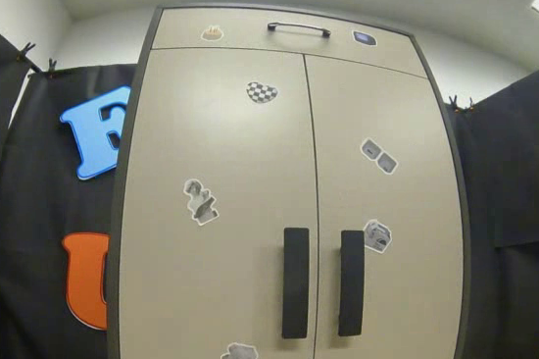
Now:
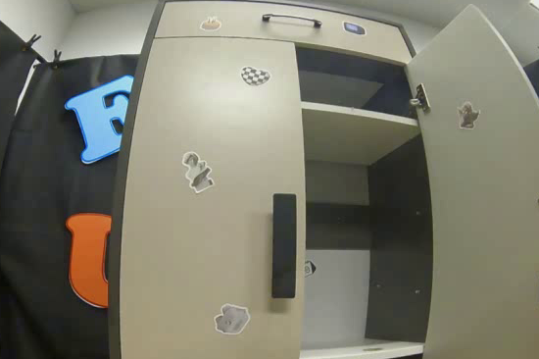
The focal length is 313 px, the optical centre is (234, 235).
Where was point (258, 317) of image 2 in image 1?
[266, 355]
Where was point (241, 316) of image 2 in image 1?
[249, 354]
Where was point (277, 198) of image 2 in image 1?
[288, 232]
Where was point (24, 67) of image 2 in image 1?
[18, 77]
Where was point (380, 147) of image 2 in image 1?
hidden
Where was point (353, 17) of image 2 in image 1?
[362, 25]
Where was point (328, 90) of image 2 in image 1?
hidden
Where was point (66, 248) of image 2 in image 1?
[62, 268]
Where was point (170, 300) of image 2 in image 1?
[173, 337]
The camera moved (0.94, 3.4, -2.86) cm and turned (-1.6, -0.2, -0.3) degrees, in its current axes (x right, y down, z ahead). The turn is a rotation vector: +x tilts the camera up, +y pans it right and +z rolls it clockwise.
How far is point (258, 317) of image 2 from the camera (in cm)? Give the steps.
Same point in image 1: (266, 355)
Lens distortion: too large to triangulate
Estimated depth ≈ 38.8 cm
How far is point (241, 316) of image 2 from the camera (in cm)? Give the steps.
Same point in image 1: (249, 354)
Lens distortion: too large to triangulate
Estimated depth ≈ 38.7 cm
